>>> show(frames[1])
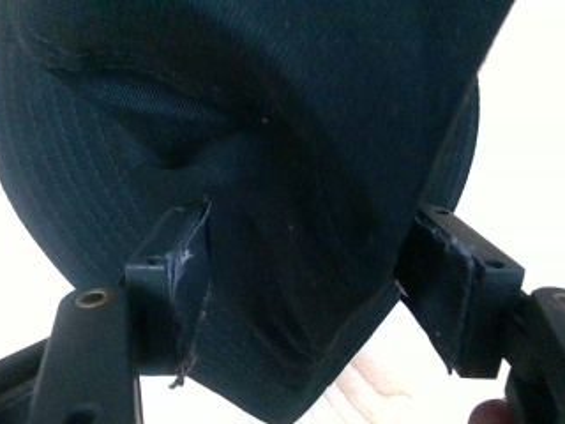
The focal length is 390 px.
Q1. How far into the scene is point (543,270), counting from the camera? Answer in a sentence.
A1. Along the camera's viewing axis, point (543,270) is 9.2 inches out.

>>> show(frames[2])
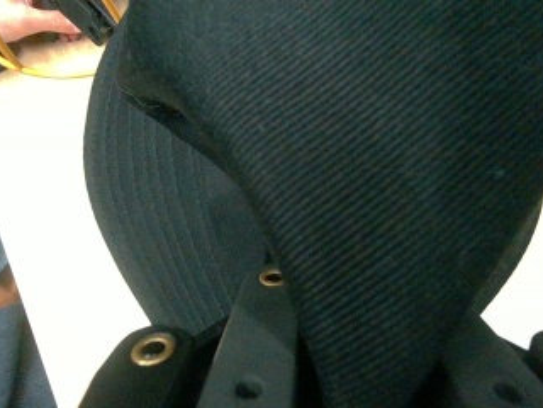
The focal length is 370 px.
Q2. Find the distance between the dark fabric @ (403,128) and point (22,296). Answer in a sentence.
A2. Between the dark fabric @ (403,128) and point (22,296), the distance is 16.6 inches.

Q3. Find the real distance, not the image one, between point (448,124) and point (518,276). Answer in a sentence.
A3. The segment joining point (448,124) and point (518,276) has a length of 13.8 inches.

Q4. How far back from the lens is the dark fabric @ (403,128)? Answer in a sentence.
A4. The dark fabric @ (403,128) is at a depth of 2.1 inches.

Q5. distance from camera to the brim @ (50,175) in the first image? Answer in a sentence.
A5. The brim @ (50,175) in the first image sits 6.6 inches from the camera.

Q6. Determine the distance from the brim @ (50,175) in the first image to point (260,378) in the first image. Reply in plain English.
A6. Straight-line distance, the brim @ (50,175) in the first image to point (260,378) in the first image: 5.3 inches.

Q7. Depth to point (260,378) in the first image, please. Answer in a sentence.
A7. The distance between the lens and point (260,378) in the first image is 7.3 inches.

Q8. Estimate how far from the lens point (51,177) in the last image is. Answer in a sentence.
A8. Point (51,177) in the last image is at a depth of 16.0 inches.

